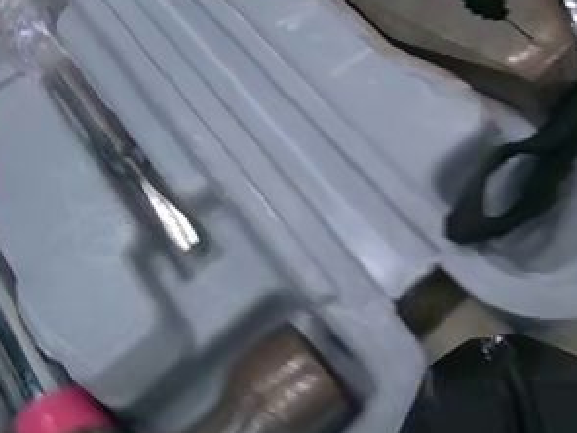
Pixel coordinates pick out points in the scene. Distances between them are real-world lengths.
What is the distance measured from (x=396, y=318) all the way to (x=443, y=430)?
0.022m

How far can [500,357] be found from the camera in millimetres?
86

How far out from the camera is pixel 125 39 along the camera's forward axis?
5.36 inches

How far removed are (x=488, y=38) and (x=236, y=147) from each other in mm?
39

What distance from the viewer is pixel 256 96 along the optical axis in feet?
0.393

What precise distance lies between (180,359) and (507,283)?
4.7 centimetres

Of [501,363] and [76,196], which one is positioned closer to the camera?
[501,363]

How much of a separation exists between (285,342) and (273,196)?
0.068 feet

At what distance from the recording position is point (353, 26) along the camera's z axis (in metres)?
0.122

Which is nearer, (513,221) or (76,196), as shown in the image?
(513,221)

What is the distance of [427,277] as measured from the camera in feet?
0.312

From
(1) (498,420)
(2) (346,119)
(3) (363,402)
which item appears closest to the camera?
(1) (498,420)

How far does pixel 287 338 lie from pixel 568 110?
5.1cm

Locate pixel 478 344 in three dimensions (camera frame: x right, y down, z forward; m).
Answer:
(0.023, 0.015, 0.089)

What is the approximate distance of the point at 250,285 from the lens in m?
0.109

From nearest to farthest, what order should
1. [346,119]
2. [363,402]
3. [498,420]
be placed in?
[498,420], [363,402], [346,119]

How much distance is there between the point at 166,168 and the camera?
123 millimetres

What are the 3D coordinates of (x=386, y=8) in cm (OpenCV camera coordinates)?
(1.5, -3.2, 12.2)

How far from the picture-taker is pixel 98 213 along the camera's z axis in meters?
0.123

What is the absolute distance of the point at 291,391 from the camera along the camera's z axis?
96mm

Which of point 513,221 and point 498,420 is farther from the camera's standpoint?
point 513,221

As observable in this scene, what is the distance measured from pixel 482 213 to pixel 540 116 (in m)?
0.022

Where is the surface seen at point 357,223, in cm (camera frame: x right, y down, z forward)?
(0.9, 0.1, 10.1)
